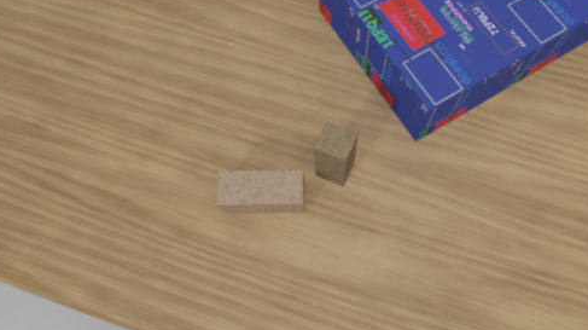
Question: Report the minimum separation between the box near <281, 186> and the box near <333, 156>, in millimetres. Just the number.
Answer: 11

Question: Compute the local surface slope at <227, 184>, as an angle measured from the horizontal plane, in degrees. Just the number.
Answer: 0

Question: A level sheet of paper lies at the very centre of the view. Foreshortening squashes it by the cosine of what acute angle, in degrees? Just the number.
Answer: 22

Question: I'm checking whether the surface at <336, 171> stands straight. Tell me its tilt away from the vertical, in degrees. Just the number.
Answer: 0

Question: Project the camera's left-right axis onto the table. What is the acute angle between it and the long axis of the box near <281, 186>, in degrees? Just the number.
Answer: 1

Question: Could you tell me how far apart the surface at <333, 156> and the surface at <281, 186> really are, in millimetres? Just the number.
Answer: 54

